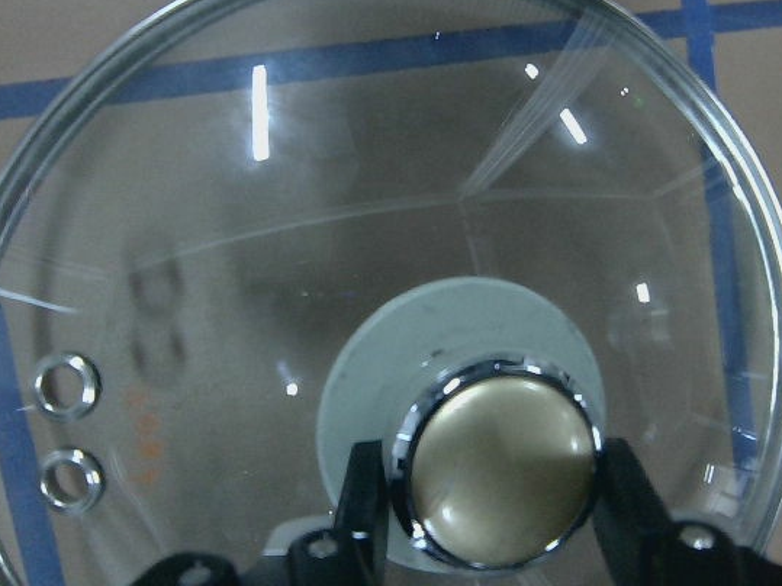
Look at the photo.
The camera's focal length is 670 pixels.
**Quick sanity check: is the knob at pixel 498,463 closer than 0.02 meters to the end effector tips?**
No

